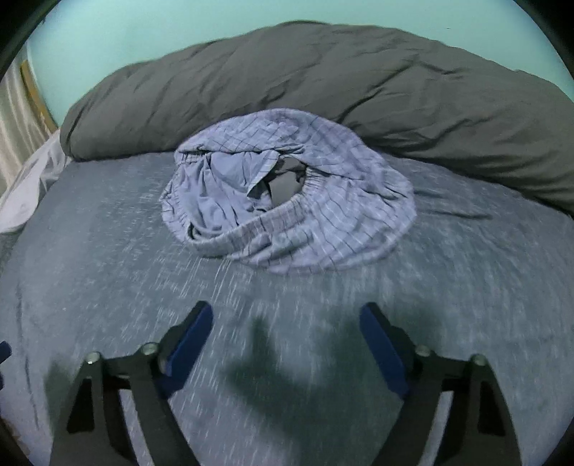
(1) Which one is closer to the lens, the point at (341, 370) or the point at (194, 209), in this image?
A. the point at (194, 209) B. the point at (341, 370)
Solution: B. the point at (341, 370)
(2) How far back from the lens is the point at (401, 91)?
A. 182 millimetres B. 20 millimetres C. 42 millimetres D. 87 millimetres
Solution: A. 182 millimetres
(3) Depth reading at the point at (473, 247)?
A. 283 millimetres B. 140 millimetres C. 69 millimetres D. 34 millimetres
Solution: B. 140 millimetres
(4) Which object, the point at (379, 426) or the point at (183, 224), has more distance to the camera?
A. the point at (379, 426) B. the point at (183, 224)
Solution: B. the point at (183, 224)
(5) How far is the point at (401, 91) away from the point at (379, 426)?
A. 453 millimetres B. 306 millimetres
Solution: B. 306 millimetres
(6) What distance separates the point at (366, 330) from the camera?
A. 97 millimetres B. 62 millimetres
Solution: A. 97 millimetres
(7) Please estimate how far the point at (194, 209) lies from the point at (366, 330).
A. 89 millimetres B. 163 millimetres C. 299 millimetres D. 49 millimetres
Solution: B. 163 millimetres
